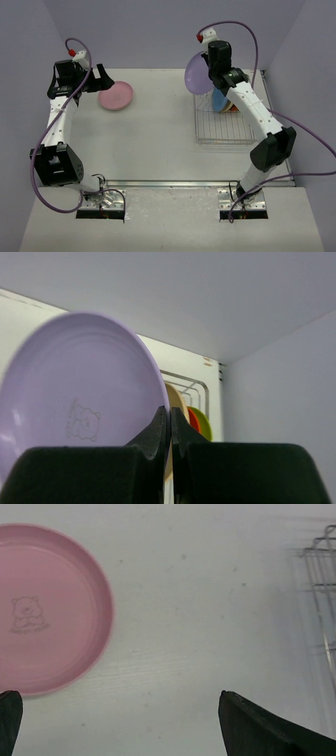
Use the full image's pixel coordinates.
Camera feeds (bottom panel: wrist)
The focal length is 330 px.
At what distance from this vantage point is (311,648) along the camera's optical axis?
1.837ft

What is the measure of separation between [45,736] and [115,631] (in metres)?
0.155

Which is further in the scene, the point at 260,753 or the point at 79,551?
the point at 79,551

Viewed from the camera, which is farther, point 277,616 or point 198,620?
point 277,616

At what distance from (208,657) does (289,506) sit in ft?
1.075

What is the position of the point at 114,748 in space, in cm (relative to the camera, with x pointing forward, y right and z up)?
(38.5, -6.4, -14.4)

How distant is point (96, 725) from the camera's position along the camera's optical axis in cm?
38.2

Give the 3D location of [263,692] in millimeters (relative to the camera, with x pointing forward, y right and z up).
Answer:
(499, 140, -94)

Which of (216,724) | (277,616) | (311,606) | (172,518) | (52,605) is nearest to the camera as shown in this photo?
(52,605)

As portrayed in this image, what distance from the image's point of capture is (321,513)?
2.124 feet

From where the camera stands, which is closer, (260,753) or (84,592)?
(260,753)

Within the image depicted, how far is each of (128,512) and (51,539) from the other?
0.424 ft

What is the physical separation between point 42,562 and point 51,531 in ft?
0.121

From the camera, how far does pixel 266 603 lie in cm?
54.2

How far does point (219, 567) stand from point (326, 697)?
270mm

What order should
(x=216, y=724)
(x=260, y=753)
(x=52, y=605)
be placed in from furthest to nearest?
(x=216, y=724) → (x=52, y=605) → (x=260, y=753)

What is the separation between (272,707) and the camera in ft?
1.638

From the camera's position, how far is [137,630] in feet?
1.432

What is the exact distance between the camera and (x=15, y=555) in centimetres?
38.2

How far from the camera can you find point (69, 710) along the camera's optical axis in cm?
37.3

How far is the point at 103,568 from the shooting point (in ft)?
1.439

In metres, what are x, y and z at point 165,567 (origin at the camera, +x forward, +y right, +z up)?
(0.479, -0.005, 0.088)
